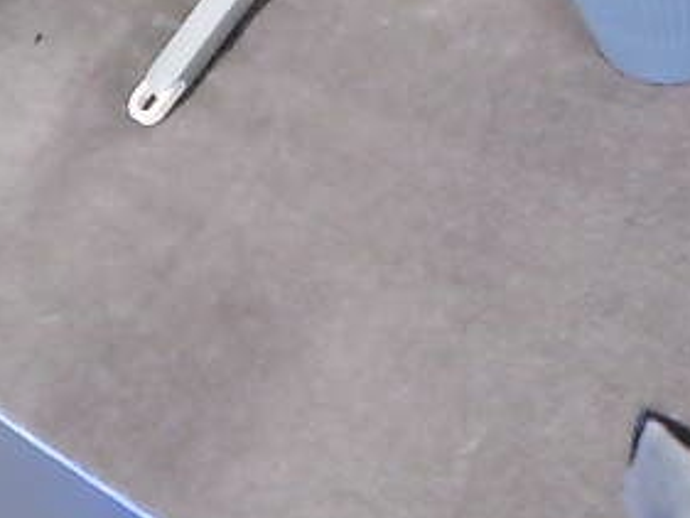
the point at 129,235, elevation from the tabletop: 0 cm
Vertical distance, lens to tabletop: 36 cm
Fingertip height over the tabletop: 23 cm
